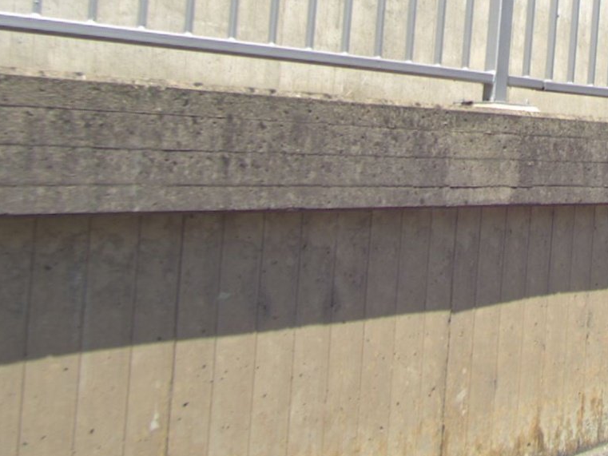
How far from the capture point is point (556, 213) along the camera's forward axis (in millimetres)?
3067

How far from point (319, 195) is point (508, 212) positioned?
88 centimetres

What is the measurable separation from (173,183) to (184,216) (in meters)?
0.14

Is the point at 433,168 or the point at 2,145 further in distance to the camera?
the point at 433,168

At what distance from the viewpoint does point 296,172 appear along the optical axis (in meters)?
2.40

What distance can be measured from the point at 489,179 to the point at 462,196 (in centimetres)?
13

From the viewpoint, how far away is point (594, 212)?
10.5 ft

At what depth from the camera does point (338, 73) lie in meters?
6.68

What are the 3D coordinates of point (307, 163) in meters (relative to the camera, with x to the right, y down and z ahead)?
(0.02, -0.19, 2.42)

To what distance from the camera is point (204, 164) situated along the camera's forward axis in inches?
89.0

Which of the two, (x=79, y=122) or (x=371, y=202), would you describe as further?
(x=371, y=202)

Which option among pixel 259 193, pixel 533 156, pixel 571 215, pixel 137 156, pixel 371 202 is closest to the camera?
pixel 137 156

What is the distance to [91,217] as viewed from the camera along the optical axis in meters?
2.22

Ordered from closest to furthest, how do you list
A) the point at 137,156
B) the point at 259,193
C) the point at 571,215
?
the point at 137,156
the point at 259,193
the point at 571,215

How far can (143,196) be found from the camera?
218 cm

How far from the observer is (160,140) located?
2.22m

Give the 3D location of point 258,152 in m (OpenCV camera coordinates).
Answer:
(-0.12, -0.21, 2.34)

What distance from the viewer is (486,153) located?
275 cm

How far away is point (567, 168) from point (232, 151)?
1.37 m

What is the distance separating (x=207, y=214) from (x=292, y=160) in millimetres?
279

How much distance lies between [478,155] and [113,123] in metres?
1.24

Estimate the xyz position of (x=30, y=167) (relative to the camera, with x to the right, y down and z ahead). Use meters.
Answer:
(-0.63, -0.15, 2.07)

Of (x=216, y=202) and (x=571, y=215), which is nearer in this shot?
(x=216, y=202)
